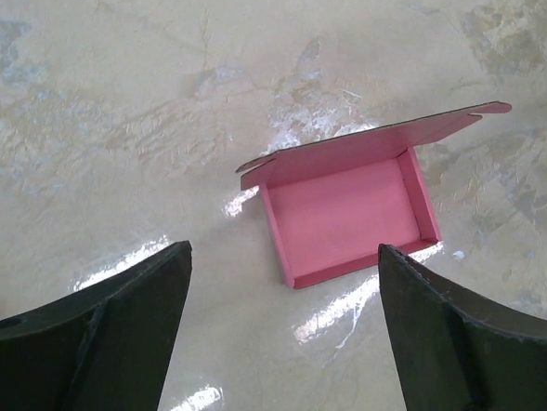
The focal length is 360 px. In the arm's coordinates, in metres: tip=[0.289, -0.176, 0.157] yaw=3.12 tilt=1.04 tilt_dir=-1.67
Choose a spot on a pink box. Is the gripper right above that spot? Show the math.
Pink box: at (341, 196)
Where the gripper would land: (266, 256)
Offset right in the picture ≈ 0.062 m
Offset up in the picture ≈ 0.050 m
Picture right, in the arm's axes = (cos(yaw), sin(yaw)) = (cos(3.12), sin(3.12)) = (-1.000, 0.022)
Picture up, in the arm's axes = (-sin(yaw), cos(yaw)) = (-0.022, -1.000)
Move = offset right × picture right + offset up × picture up = 0.062 × (-1.000, 0.022) + 0.050 × (-0.022, -1.000) = (-0.063, -0.049) m
Target = tip + move = (0.289, -0.176) + (-0.063, -0.049) = (0.226, -0.225) m
Length of the move = √((-0.063)² + (-0.049)²) = 0.080 m
Lined up (within 0.02 m)? 0.080 ≥ 0.02, so no
